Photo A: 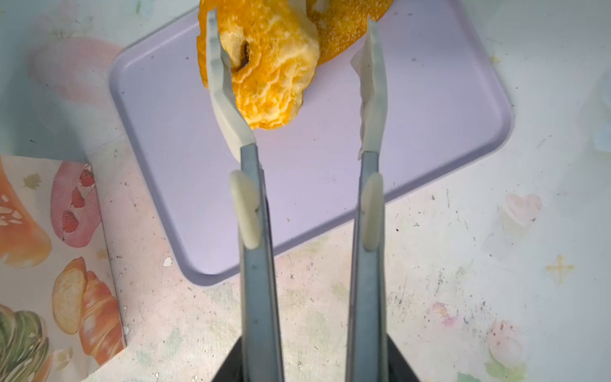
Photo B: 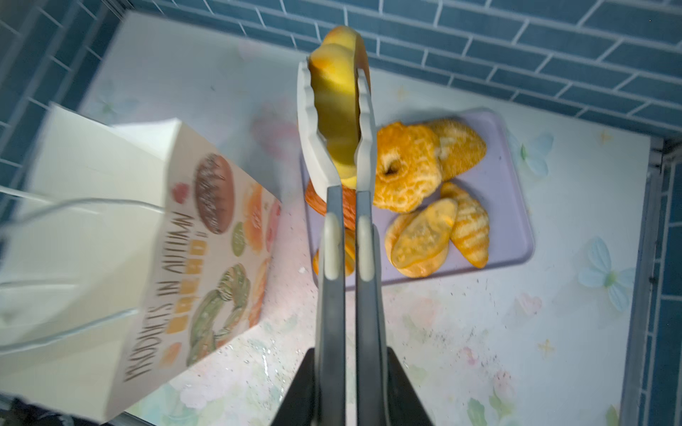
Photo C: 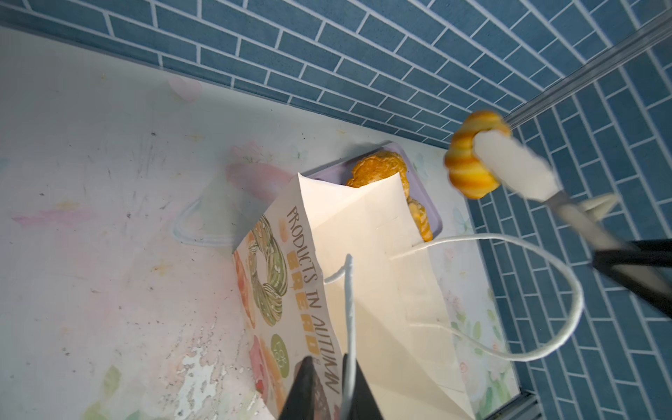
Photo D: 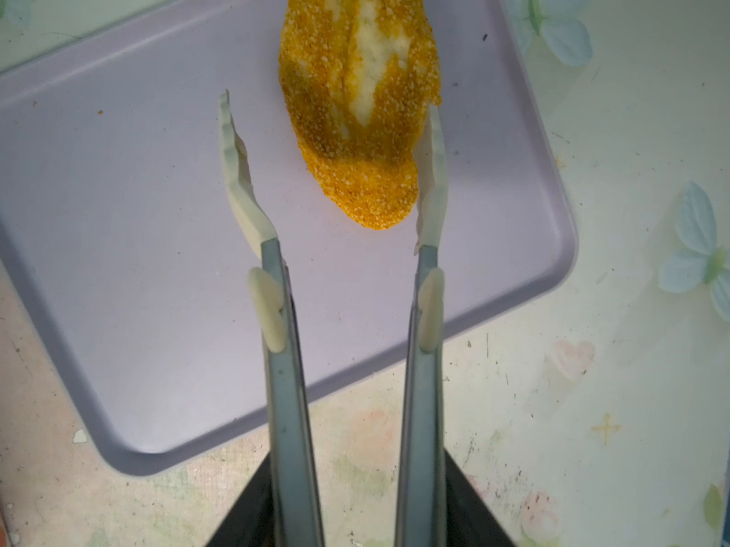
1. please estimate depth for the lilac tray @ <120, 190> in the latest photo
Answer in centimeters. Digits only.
21.1
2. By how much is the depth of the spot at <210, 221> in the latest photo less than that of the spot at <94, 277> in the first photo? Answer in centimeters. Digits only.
9.0
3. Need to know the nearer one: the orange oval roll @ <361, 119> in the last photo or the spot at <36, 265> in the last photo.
orange oval roll @ <361, 119> in the last photo
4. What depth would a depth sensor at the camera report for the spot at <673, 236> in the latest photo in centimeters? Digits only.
26.3
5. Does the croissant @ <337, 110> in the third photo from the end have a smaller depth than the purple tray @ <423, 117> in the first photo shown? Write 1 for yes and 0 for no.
1
